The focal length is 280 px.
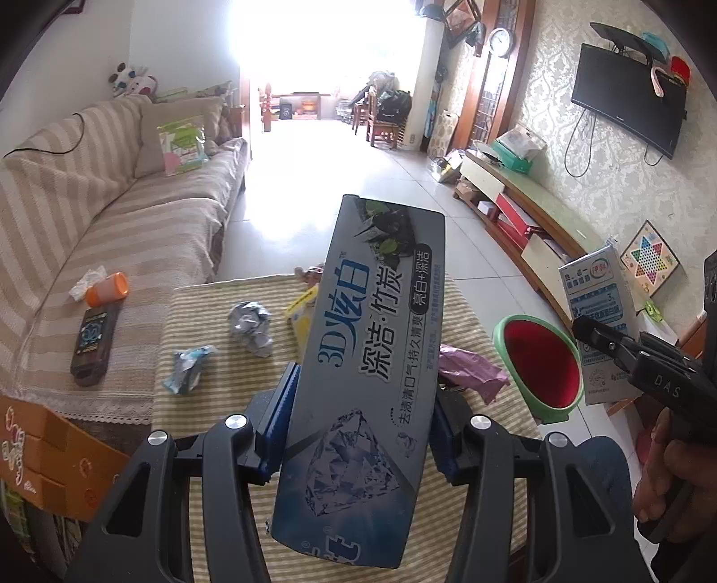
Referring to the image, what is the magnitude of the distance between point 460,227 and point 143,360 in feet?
5.651

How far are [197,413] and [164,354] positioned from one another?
114 mm

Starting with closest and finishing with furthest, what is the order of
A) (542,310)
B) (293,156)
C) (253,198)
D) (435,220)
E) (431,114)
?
(435,220), (542,310), (253,198), (293,156), (431,114)

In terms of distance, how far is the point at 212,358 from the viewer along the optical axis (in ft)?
1.152

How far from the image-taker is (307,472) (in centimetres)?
7.6

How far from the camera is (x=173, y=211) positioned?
0.716 m

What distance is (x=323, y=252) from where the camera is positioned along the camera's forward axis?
127.2cm

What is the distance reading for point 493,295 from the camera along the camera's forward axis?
3.993 feet

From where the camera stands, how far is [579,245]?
3.064 feet

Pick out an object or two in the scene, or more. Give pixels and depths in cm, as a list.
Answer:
- toothpaste box (363, 381): 8.8 cm

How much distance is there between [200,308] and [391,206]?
406 millimetres

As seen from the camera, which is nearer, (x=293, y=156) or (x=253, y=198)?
(x=253, y=198)

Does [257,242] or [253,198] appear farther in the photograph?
[253,198]

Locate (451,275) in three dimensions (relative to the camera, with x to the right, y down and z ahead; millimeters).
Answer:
(446, -128, 1272)

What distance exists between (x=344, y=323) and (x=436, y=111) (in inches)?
129.44

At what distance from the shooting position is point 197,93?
1.034 metres

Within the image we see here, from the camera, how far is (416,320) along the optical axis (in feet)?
0.317

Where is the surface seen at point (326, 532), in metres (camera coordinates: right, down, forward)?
(-0.011, 0.076, 0.067)
